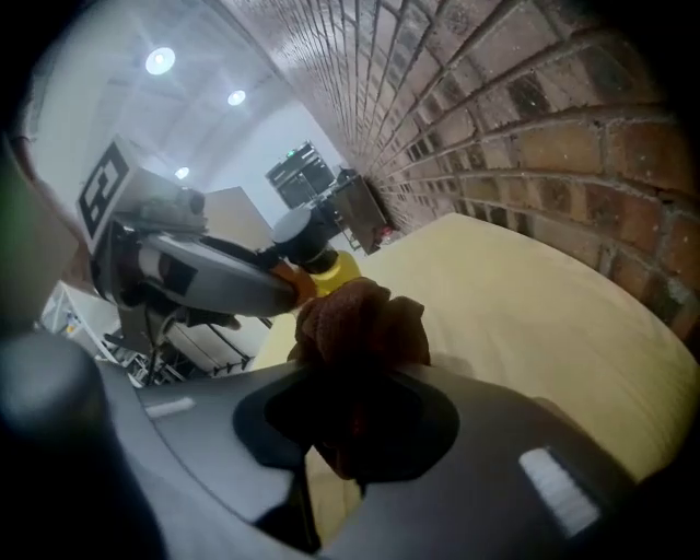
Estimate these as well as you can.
From where the camera is, is the spot at [245, 305] the more distant one compared to the spot at [244, 232]? Return JSON.
=> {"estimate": false}
From where the camera is, is the brown cloth at [366, 318] the more distant one compared to the spot at [473, 369]? Return JSON.
=> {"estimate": false}
From where the camera is, is the spot at [219, 268] the more distant one compared to the spot at [242, 164]? Return JSON.
=> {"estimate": false}
From where the camera is, is the spot at [223, 306] the more distant one compared to the spot at [372, 140]? Return JSON.
=> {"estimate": false}
If you stretched a string from the spot at [223, 306] straight to the brown cloth at [366, 318], how long would it be? (in millimetres) Return JSON.
=> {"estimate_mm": 82}
